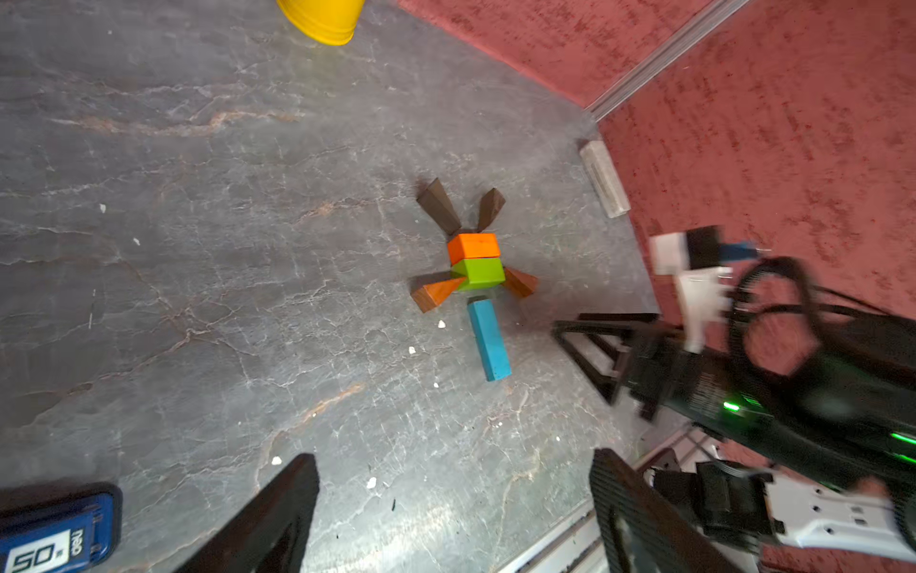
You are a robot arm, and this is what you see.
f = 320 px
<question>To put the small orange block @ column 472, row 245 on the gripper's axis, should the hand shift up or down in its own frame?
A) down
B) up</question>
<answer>A</answer>
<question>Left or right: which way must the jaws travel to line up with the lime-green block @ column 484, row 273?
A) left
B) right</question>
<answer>B</answer>
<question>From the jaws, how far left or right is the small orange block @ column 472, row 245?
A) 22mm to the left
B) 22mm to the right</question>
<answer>B</answer>
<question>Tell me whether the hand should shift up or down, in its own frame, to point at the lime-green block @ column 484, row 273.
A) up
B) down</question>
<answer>B</answer>
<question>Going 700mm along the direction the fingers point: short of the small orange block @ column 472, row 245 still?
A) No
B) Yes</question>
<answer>A</answer>
